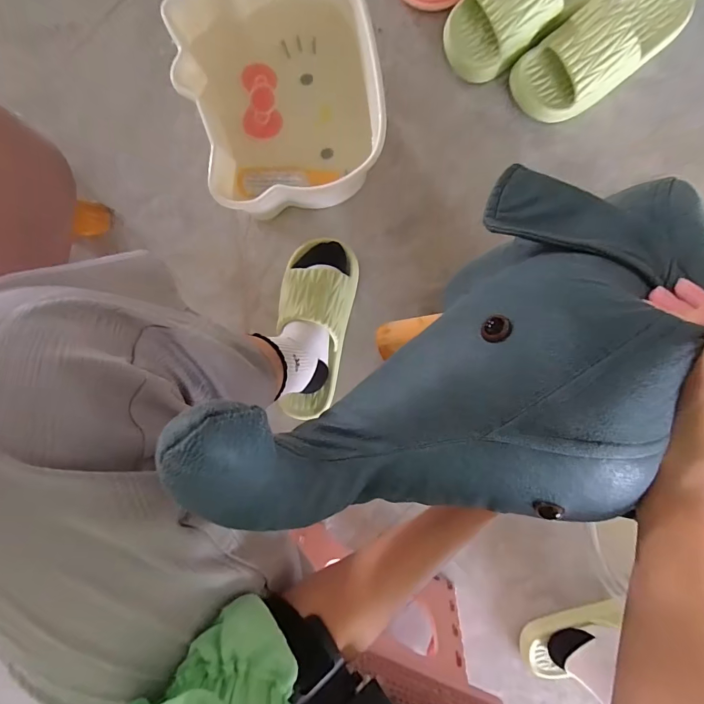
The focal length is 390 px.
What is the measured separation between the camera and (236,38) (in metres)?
0.529

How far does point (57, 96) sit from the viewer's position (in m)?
0.566

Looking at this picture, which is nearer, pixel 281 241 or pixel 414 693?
pixel 414 693

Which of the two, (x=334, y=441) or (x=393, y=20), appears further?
(x=393, y=20)

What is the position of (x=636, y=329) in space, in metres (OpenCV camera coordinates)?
(0.117, -0.009, 0.163)

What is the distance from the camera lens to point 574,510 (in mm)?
183

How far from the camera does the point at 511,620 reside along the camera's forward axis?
58.7 cm

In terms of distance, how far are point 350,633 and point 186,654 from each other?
0.307 feet

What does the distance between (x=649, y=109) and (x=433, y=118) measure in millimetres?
297

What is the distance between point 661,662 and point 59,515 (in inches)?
10.86

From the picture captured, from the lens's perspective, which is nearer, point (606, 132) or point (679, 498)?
point (679, 498)

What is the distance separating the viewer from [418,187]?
0.574 m

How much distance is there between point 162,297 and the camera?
1.031 feet

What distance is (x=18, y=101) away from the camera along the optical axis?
1.880 ft

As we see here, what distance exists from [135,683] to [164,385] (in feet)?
0.522

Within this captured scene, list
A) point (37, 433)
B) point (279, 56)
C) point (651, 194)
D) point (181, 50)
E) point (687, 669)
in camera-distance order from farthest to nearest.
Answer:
point (279, 56) > point (181, 50) > point (651, 194) > point (687, 669) > point (37, 433)

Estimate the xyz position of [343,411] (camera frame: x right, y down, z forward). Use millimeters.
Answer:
(-4, 32, 210)

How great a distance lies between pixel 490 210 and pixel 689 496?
185mm

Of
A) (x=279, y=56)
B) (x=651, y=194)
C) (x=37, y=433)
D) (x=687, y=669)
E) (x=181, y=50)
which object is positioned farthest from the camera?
(x=279, y=56)

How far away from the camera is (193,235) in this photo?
57.4 centimetres

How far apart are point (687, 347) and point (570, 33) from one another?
54.5cm

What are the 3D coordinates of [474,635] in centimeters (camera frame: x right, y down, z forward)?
(18.9, 44.0, 58.6)

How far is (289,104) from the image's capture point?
21.88 inches
